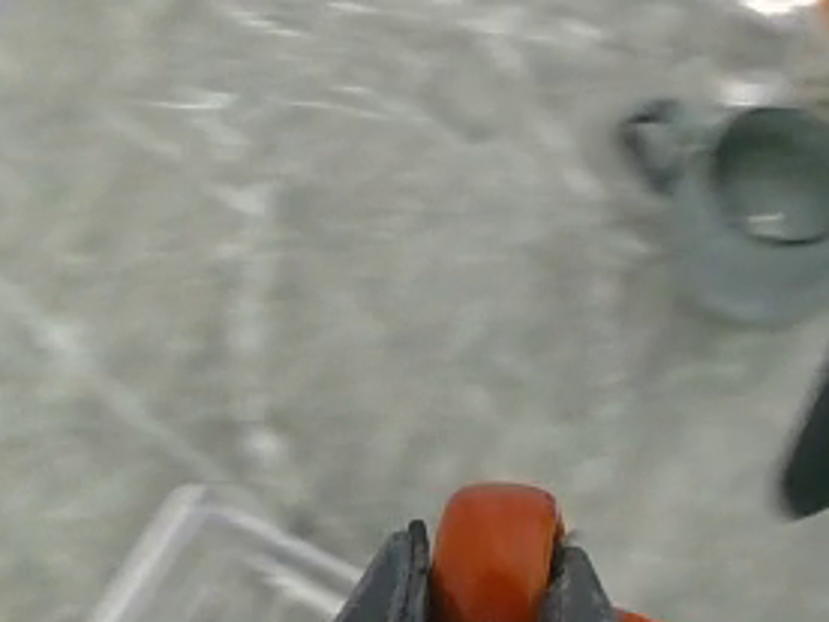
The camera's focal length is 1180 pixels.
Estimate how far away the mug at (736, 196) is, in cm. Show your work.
Physical span ~ 10.8 cm
Edges: (731, 321), (741, 108)
Span in pixels = sqrt((741 - 731)**2 + (321 - 108)**2) = 213 px
Distance = focal length * physical span / span in pixels = 1180 * 10.8 / 213 = 59.8 cm
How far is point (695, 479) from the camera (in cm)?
57.9
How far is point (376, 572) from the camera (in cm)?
13.1
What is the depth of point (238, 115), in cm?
64.3
